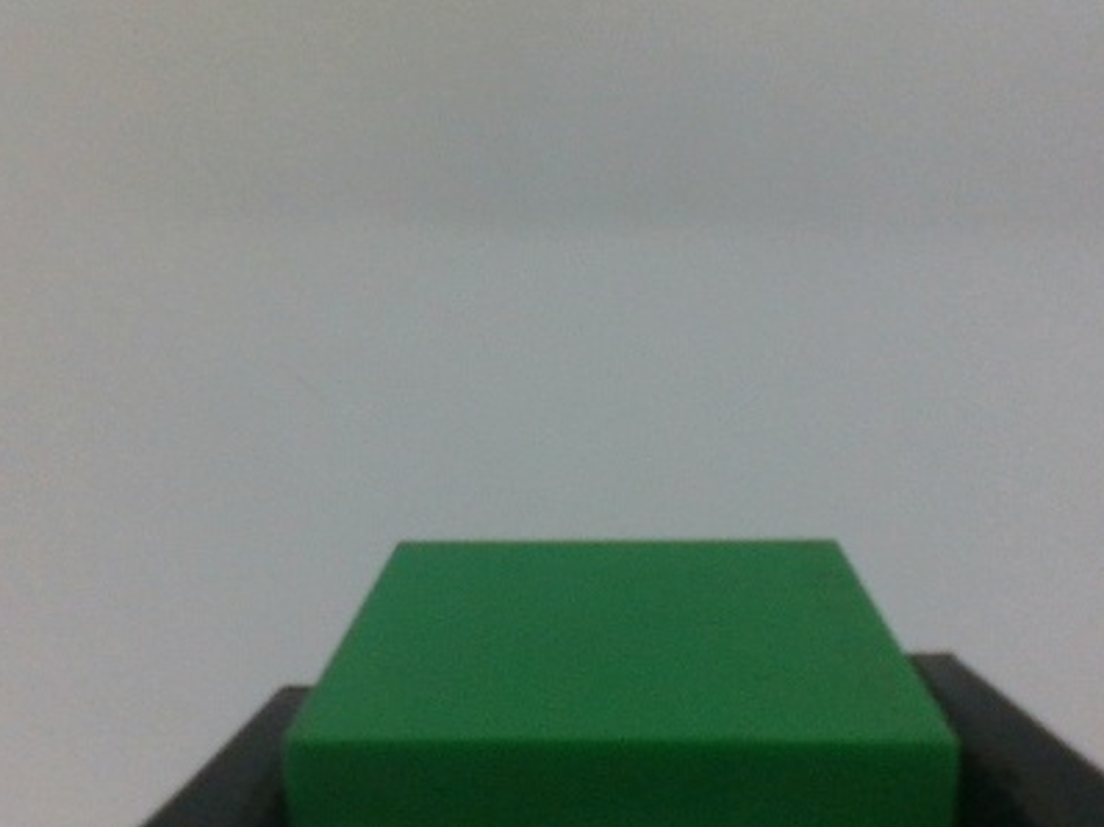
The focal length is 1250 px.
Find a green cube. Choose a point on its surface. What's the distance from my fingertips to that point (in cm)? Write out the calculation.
Where the fingertips would meet: pixel (604, 786), depth: about 11.9 cm
Green cube: pixel (622, 747), depth: about 9.5 cm
Ahead = object depth - fingertip depth = 9.5 - 11.9 = -2.4 cm
Right of the fingertips: about 0.1 cm
Down from the fingertips: about -0.9 cm
Total distance = sqrt(ahead^2 + right^2 + down^2) = sqrt((-2.4)^2 + 0.1^2 + (-0.9)^2) = 2.6 cm
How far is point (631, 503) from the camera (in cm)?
24.3
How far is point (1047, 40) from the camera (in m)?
0.233
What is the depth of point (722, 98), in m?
0.234
